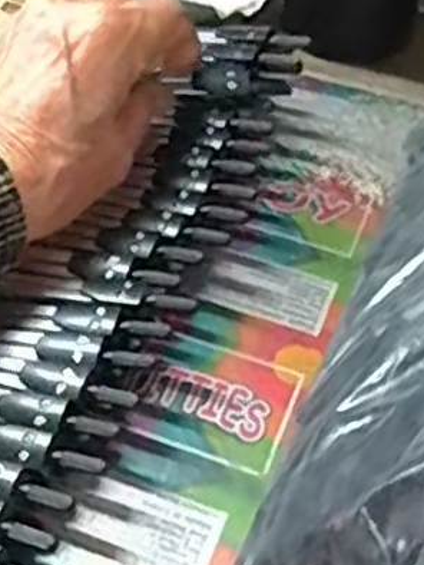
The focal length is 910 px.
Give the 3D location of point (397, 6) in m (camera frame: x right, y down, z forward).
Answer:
(0.087, -0.131, 0.465)

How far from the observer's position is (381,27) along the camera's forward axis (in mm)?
468

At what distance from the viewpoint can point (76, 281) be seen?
327mm

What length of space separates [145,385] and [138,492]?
0.04m

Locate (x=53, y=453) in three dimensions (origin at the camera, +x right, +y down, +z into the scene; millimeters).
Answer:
(-49, 53, 276)

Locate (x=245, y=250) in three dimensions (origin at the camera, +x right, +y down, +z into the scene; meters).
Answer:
(0.013, -0.013, 0.384)

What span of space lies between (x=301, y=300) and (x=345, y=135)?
10.6cm

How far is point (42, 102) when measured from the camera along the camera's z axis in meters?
0.31

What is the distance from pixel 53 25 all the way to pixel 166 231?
82mm

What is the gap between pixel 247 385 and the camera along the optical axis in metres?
0.34

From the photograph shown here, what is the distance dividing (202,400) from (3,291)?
8.3 cm

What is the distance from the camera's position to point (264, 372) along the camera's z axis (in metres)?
0.34

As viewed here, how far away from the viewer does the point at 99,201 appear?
355mm

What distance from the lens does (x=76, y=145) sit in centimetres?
31.2

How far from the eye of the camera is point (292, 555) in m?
0.22

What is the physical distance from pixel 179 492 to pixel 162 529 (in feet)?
0.05

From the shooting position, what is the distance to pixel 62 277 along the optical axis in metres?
0.33
